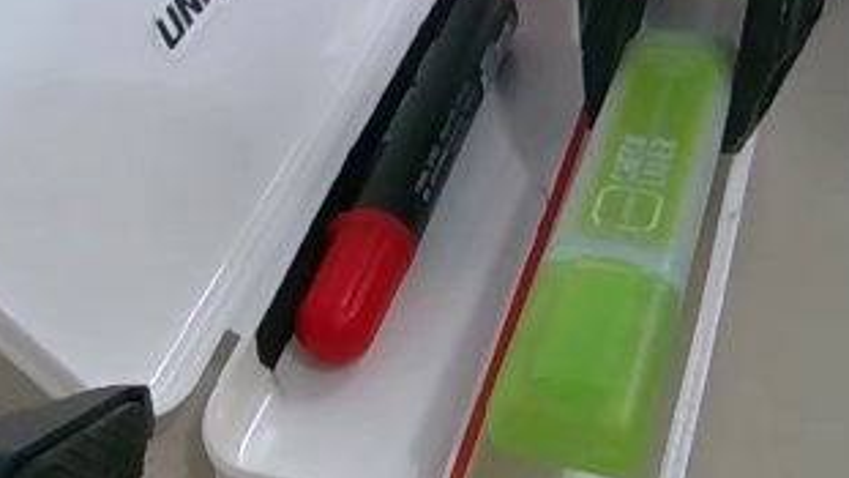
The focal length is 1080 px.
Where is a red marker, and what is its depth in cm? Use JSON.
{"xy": [375, 236], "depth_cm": 23.0}
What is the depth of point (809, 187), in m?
0.26
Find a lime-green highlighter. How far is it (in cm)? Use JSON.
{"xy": [588, 364], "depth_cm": 19.3}
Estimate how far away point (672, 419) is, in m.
0.20
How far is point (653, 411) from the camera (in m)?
0.20
